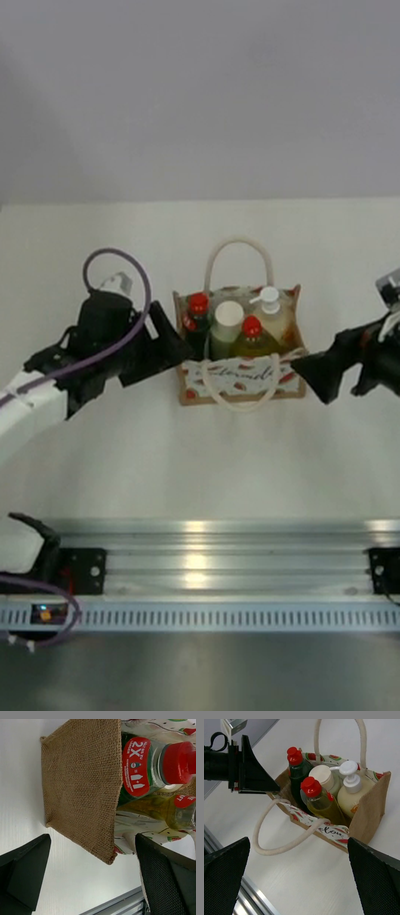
(1) Compute the norm of the vector from pixel (24, 876) to pixel (127, 841). Answer in centimetres.
Solution: 10.9 centimetres
(2) does the camera sit more than 22 centimetres from the dark green bottle seen at (137, 772)
Solution: No
(3) What's the depth to the yellow-green bottle seen at (157, 811) (centimetres)?
Solution: 21.2 centimetres
(4) Estimate the camera's range to the canvas bag seen at (80, 784). Answer in centimetres.
Solution: 17.5 centimetres
(5) What is the true 3D distance from the dark green bottle seen at (137, 772) to the yellow-green bottle seen at (157, 811) (centimetres)?
Solution: 10.1 centimetres
(6) which one closer to camera, pixel (167, 886) or pixel (127, 841)?
Solution: Pixel (167, 886)
(7) For this photo, is pixel (24, 876) or pixel (65, 790) closer to the camera?
Solution: Pixel (24, 876)
(8) Say the depth of pixel (170, 776). Answer in centimetres.
Solution: 11.7 centimetres
